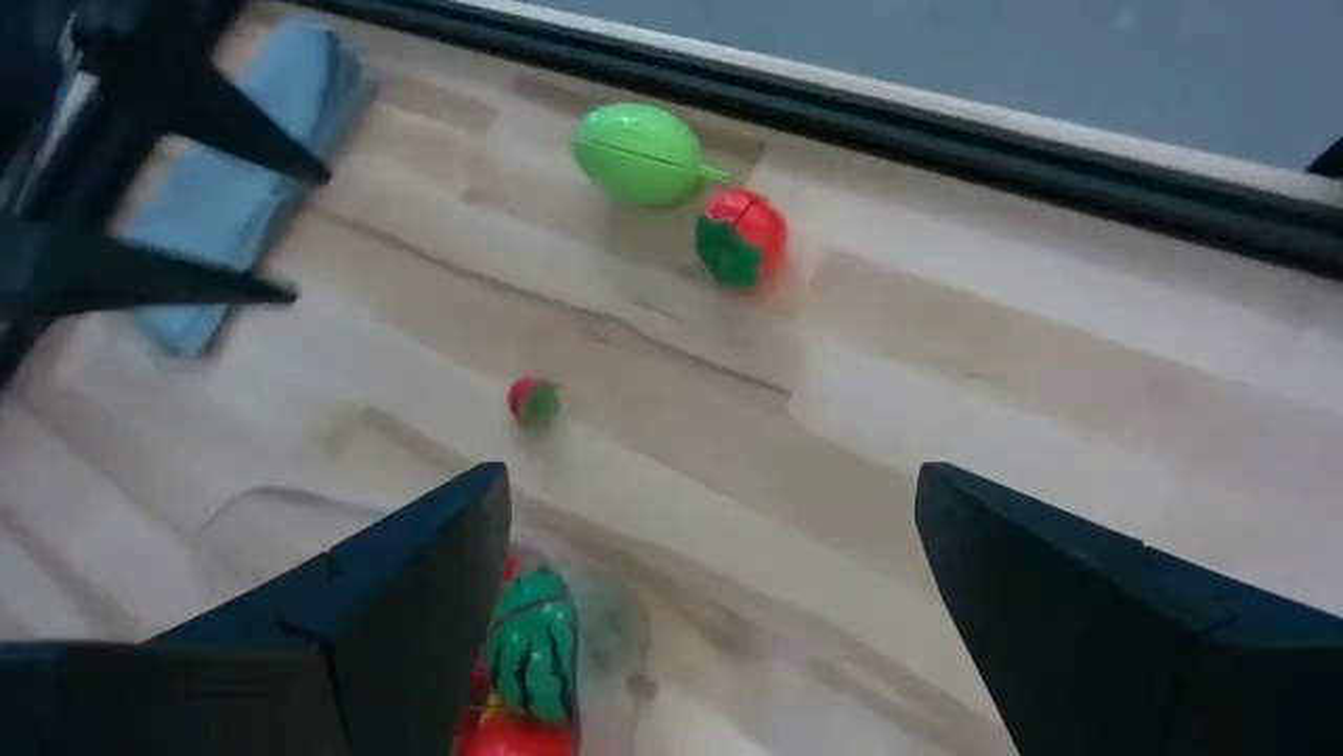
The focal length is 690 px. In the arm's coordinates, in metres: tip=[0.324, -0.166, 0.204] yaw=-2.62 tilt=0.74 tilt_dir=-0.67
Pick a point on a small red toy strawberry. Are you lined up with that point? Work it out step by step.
Small red toy strawberry: at (739, 227)
Spot straight below the gripper: (848, 561)
Gap right in the image ≈ -0.033 m
Gap up in the image ≈ 0.143 m
Image right, in the arm's axes = (cos(yaw), sin(yaw)) = (cos(-2.62), sin(-2.62)) = (-0.867, -0.498)
Image up, in the arm's axes = (-sin(yaw), cos(yaw)) = (0.498, -0.867)
Move = gap right × image right + gap up × image up = -0.033 × (-0.867, -0.498) + 0.143 × (0.498, -0.867) = (0.100, -0.108) m
Goal = tip + move = (0.324, -0.166) + (0.100, -0.108) = (0.424, -0.274) m
Length of the move = √(0.100² + (-0.108)²) = 0.147 m
Lined up (within 0.02 m)? 0.147 ≥ 0.02, so no
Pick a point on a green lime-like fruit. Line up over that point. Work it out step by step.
Green lime-like fruit: at (636, 145)
Spot straight below the gripper: (848, 561)
Gap right in the image ≈ -0.081 m
Gap up in the image ≈ 0.196 m
Image right, in the arm's axes = (cos(yaw), sin(yaw)) = (cos(-2.62), sin(-2.62)) = (-0.867, -0.498)
Image up, in the arm's axes = (-sin(yaw), cos(yaw)) = (0.498, -0.867)
Move = gap right × image right + gap up × image up = -0.081 × (-0.867, -0.498) + 0.196 × (0.498, -0.867) = (0.168, -0.130) m
Goal = tip + move = (0.324, -0.166) + (0.168, -0.130) = (0.492, -0.296) m
Length of the move = √(0.168² + (-0.130)²) = 0.212 m
Already lined up (within 0.02 m)? 0.212 ≥ 0.02, so no
